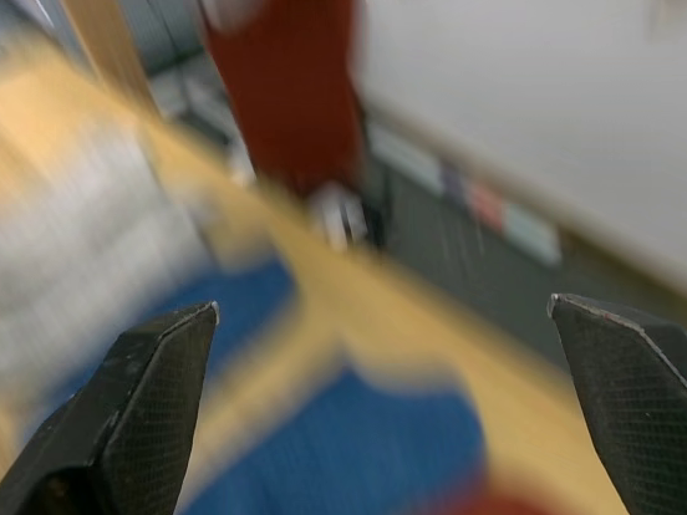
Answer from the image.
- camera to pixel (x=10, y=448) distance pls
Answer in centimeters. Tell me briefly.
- About 28.4 centimetres from the camera.
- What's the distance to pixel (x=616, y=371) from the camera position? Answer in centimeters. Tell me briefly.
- 8.0 centimetres or so.
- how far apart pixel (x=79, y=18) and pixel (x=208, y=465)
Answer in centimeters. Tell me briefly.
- Best guess: 44.2 centimetres.
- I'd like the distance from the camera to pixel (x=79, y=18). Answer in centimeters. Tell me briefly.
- 46.9 centimetres.
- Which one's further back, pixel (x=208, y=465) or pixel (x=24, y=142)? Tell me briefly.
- Pixel (x=24, y=142) is more distant.
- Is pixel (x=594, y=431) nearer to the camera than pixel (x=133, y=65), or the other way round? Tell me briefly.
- That's pixel (x=594, y=431).
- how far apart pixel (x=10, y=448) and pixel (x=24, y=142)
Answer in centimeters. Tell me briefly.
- roughly 33.2 centimetres
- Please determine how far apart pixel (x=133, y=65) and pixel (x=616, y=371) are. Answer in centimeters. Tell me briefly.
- It's about 57.2 centimetres.
